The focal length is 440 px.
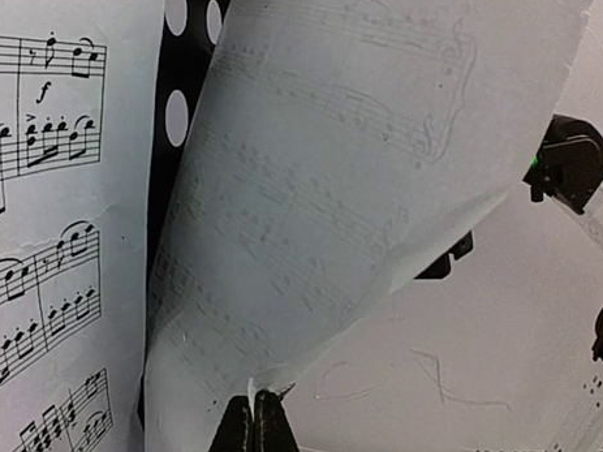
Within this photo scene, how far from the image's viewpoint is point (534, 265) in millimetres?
576

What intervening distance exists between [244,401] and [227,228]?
2.15 inches

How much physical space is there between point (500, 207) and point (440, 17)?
1.723ft

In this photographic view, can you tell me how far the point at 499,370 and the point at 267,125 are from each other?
0.655m

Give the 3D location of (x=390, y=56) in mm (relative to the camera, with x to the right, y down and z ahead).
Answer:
(22, -41, 102)

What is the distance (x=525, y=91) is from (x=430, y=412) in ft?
2.286

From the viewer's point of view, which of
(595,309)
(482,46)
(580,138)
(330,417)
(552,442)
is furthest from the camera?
(330,417)

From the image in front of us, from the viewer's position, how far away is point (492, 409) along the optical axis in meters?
0.654

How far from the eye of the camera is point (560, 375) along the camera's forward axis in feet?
2.026

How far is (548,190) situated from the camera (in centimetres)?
30.6

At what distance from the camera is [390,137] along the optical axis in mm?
102

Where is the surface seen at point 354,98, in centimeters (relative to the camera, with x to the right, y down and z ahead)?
(1.4, -3.1, 10.7)

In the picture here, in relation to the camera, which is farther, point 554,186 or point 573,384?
point 573,384

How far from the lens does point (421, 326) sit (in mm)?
636

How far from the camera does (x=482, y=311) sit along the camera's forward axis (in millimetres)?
610

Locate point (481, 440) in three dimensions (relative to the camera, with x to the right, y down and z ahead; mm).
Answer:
(316, 374, 673)

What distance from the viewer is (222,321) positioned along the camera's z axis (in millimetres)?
127

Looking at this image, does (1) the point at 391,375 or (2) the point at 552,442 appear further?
(1) the point at 391,375

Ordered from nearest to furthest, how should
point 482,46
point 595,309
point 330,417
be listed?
point 482,46 → point 595,309 → point 330,417

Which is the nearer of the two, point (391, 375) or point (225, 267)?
point (225, 267)

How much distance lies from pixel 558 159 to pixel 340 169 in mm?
259

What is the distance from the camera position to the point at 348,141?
0.108 meters

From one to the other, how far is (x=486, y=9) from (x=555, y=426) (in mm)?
802
